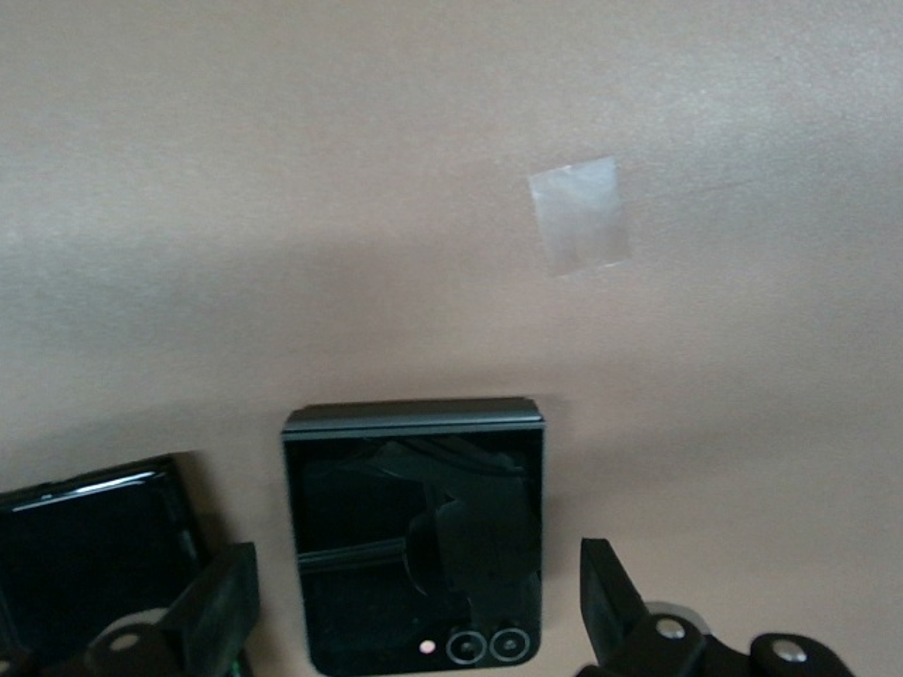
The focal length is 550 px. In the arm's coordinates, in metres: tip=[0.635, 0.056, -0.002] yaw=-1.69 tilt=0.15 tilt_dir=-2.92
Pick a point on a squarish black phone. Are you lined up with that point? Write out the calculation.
Squarish black phone: at (414, 533)
Going straight down, the gripper lands at: (421, 551)
Error right in the image ~ -0.001 m
Error up in the image ~ 0.011 m
Image right, in the arm's axes = (cos(yaw), sin(yaw)) = (cos(-1.69), sin(-1.69)) = (-0.119, -0.993)
Image up, in the arm's axes = (-sin(yaw), cos(yaw)) = (0.993, -0.119)
Move = error right * image right + error up * image up = -0.001 * (-0.119, -0.993) + 0.011 * (0.993, -0.119) = (0.011, 0.000) m
New position = tip + move = (0.635, 0.056) + (0.011, 0.000) = (0.646, 0.056) m
Length of the move = sqrt(0.011**2 + 0.000**2) = 0.011 m
Lined up (within 0.02 m)? 0.011 < 0.02, so yes
